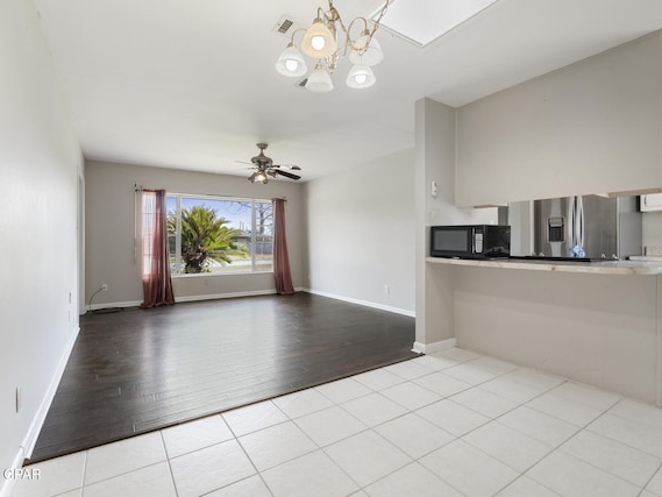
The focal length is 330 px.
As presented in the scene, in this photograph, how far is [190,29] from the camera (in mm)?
2267

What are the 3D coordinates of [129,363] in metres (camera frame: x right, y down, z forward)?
(-1.91, 1.09, 3.16)

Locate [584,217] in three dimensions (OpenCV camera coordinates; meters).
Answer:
(2.11, -0.26, 2.79)

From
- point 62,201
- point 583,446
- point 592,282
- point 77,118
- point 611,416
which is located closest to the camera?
point 583,446

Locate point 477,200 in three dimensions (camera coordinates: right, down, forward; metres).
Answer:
(1.50, -0.49, 3.42)

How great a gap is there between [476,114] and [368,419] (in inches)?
120

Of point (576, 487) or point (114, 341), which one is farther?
point (114, 341)

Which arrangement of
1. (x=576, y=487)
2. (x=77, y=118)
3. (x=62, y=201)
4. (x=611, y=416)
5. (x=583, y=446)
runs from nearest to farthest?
(x=576, y=487) → (x=583, y=446) → (x=611, y=416) → (x=62, y=201) → (x=77, y=118)

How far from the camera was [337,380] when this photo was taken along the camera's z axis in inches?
109

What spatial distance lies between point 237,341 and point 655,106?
4.20m

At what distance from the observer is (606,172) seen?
8.40 ft

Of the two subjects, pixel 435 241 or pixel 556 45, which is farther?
pixel 435 241

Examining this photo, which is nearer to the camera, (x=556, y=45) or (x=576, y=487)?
(x=576, y=487)

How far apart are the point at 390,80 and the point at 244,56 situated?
4.18ft

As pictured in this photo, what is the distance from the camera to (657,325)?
2.34 m

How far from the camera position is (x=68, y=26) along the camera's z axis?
223 cm

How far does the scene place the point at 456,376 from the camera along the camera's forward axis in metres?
2.84

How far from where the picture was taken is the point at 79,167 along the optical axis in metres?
4.64

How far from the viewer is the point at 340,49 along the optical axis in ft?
7.90

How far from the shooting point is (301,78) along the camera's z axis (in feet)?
9.79

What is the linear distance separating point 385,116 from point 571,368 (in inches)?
121

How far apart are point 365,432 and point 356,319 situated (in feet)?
9.68

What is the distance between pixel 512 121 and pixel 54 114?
401 centimetres
